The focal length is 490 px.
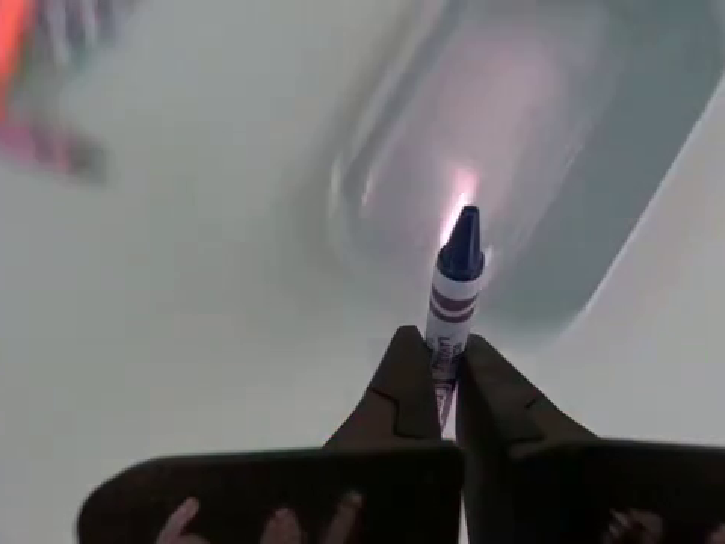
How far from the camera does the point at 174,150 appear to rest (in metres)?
0.208

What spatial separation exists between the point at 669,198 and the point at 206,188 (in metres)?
0.221

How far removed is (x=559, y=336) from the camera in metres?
0.237

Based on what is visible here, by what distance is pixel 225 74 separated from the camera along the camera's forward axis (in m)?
0.207

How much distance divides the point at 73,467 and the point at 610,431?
0.256 metres

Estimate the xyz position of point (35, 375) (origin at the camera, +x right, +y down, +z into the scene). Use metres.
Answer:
(-0.135, 0.043, 0.212)

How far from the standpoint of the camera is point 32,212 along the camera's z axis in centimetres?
20.5

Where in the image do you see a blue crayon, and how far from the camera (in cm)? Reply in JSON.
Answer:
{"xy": [455, 287], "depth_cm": 8.5}

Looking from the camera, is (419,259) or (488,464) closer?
(488,464)

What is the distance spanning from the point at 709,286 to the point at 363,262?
18.3cm

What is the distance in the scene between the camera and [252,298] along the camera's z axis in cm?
21.9

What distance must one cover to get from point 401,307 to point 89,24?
0.551ft

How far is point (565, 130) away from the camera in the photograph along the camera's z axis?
0.220 m

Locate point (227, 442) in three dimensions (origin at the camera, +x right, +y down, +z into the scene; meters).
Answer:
(-0.060, 0.077, 0.225)

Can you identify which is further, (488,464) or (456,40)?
(456,40)

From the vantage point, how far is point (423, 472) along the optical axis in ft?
0.122

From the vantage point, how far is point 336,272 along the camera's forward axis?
0.222m
